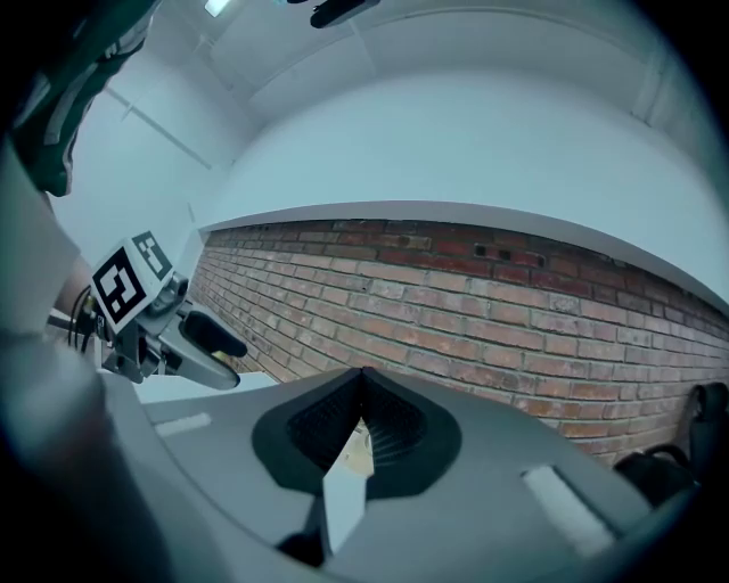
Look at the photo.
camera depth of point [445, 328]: 44.1 centimeters
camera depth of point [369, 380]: 9.5 centimeters
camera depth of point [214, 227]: 115.2 centimeters
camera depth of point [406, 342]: 47.0 centimeters
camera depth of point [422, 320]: 47.2 centimeters
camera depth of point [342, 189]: 54.5 centimeters
